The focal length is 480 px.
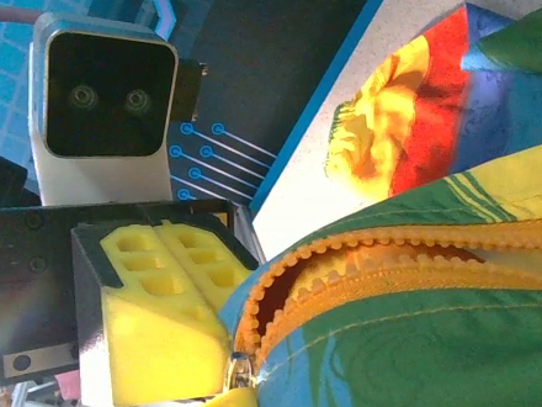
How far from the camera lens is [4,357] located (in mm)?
161

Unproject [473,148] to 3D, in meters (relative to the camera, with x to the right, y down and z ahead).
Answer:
(0.151, -0.040, 0.364)

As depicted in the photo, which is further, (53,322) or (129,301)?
(53,322)

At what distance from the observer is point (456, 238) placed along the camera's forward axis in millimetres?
91

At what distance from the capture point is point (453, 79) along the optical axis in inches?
16.41

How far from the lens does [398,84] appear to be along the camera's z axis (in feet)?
1.55

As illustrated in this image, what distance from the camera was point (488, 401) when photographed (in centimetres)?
6.1

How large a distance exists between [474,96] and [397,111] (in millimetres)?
85

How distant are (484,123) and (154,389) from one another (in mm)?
330

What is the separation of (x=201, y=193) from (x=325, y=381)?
0.66 metres

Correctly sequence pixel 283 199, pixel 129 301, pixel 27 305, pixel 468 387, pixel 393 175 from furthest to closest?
pixel 283 199 > pixel 393 175 > pixel 27 305 > pixel 129 301 > pixel 468 387

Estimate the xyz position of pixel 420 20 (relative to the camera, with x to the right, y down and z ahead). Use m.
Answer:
(0.148, -0.181, 0.492)

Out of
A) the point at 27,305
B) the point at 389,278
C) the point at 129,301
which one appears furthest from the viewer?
the point at 27,305

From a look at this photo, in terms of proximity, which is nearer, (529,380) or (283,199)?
(529,380)

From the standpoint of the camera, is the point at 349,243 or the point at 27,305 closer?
the point at 349,243

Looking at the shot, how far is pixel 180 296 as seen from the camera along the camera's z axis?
0.13 meters

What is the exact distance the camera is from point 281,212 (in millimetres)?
602

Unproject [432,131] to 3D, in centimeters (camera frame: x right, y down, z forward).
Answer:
(13.6, -6.0, 41.1)

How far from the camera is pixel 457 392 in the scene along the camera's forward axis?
0.06 metres

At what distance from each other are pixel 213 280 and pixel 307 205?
1.348 feet

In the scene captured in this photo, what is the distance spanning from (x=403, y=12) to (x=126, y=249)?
0.48m

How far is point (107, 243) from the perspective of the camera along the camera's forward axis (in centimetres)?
14.3

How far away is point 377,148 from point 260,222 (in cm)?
22.5
